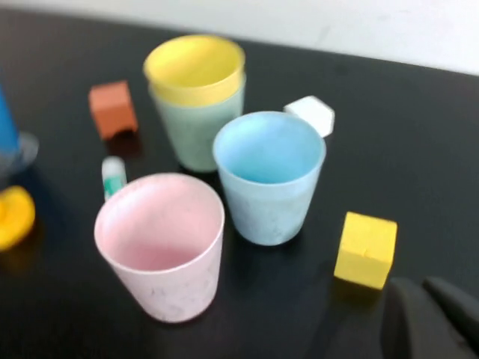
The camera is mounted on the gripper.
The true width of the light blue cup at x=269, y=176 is 7.5 cm.
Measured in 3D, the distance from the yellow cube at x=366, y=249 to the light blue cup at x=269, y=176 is 10.8 cm.
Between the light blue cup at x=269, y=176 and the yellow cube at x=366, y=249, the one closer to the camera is the yellow cube.
